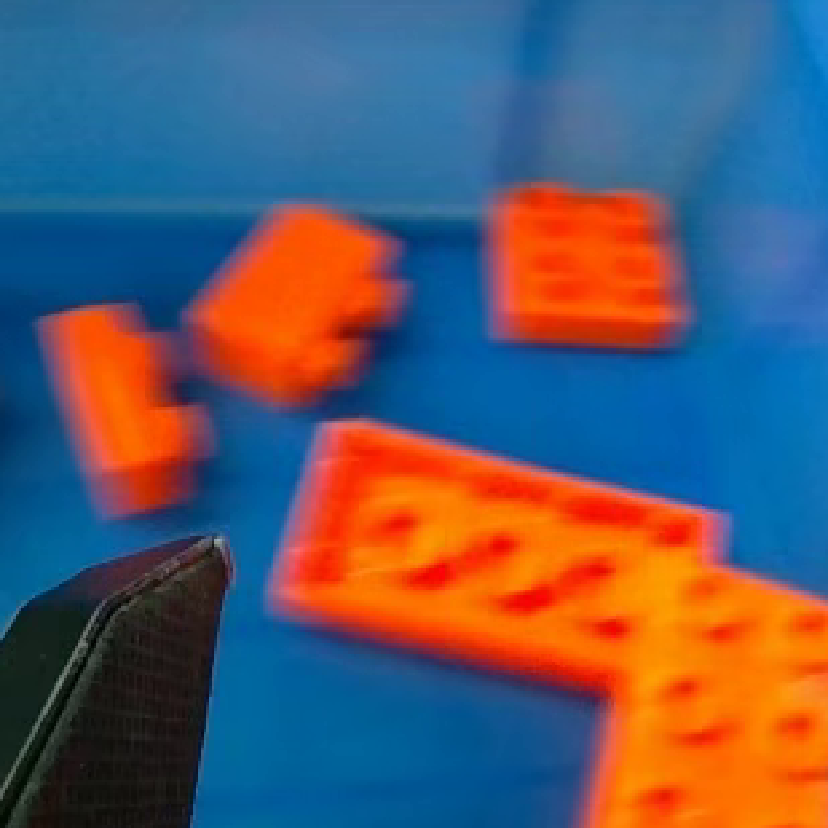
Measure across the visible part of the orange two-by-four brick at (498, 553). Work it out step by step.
Actual span: about 3.2 cm
Edges: (471, 659), (522, 465)
Span in the image = sqrt((522 - 471)^2 + (659 - 465)^2) = 201 px
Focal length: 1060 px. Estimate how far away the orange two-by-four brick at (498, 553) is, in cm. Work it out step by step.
Distance from the camera = focal length * actual span / span in the image = 1060 * 3.2 / 201 = 16.9 cm
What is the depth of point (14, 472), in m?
0.171
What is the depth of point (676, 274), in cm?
20.9
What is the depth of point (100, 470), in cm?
16.2
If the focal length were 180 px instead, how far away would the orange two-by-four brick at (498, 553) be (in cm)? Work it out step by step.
Distance from the camera = focal length * actual span / span in the image = 180 * 3.2 / 201 = 2.9 cm
